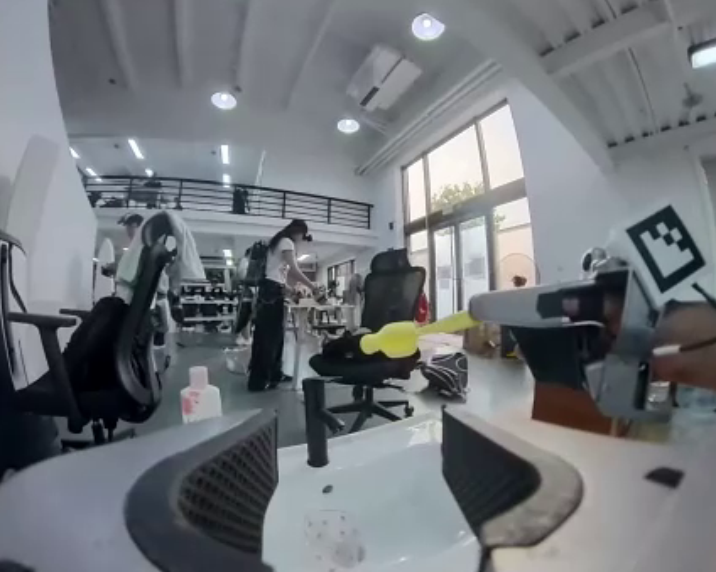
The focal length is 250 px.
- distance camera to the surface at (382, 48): 3.49 m
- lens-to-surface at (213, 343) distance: 4.08 m
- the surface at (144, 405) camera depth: 0.75 m
